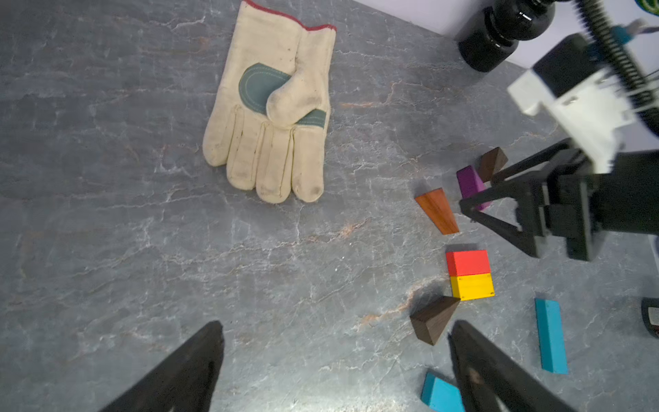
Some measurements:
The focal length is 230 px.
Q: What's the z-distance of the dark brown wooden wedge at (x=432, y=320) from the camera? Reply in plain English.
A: From where the picture was taken, the dark brown wooden wedge at (x=432, y=320) is about 10.4 in away.
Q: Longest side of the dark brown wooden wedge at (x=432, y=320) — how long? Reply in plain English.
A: End to end, the dark brown wooden wedge at (x=432, y=320) spans about 2.4 in.
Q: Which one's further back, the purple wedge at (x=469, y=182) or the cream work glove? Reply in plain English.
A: Of the pair the purple wedge at (x=469, y=182) and the cream work glove, the one farther out is the purple wedge.
